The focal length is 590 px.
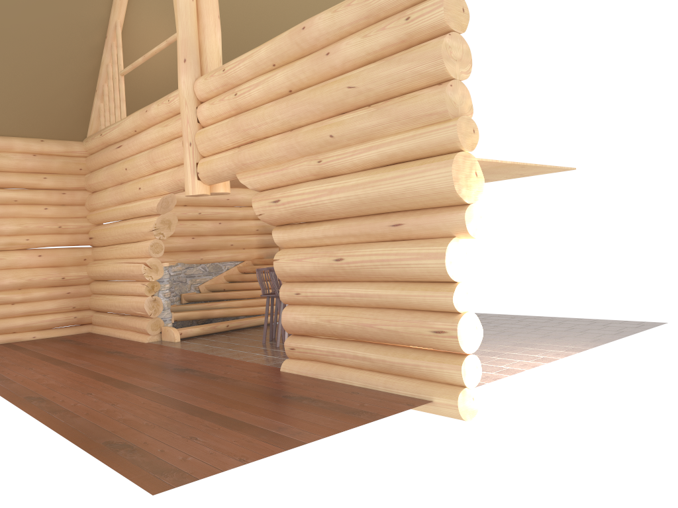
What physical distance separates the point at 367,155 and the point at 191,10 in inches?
194

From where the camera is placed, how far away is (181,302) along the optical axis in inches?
511

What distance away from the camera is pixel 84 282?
13448mm

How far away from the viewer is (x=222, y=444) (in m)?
4.90

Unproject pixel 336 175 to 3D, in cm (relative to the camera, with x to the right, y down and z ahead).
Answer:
(-3, -96, 716)

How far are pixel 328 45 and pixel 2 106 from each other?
27.4 ft

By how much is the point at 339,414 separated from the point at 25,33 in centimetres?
1031

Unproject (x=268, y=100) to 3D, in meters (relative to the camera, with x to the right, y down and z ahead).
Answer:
(-0.98, -2.14, 8.20)

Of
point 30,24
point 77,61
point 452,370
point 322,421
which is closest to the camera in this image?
point 322,421

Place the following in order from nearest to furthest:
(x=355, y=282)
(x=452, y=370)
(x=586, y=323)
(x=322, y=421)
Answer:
(x=322, y=421) < (x=452, y=370) < (x=355, y=282) < (x=586, y=323)

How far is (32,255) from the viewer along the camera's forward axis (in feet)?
42.0

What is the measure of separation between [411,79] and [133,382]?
16.8 feet

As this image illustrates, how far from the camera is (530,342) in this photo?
29.0 ft

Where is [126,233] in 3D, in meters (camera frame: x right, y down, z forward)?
(-4.30, -0.42, 11.90)

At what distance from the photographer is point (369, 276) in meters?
6.64

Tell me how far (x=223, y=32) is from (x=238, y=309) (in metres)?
6.53

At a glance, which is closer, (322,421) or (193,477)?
(193,477)

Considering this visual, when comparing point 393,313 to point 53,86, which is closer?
point 393,313

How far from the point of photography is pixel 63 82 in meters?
12.5

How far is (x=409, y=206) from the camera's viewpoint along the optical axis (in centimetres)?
619

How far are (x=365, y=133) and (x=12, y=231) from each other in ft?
30.9

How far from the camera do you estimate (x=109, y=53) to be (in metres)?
12.5

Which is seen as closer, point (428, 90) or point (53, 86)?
point (428, 90)
